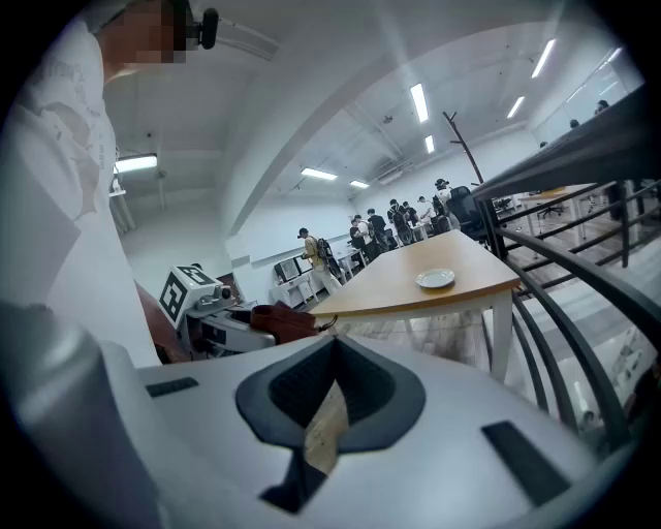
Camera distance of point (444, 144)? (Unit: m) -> 3.94 metres.
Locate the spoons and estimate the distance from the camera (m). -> I can't tell, because I don't see any spoons.
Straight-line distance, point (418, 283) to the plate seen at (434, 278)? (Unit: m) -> 0.07 metres.
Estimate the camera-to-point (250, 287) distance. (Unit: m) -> 2.95 metres.
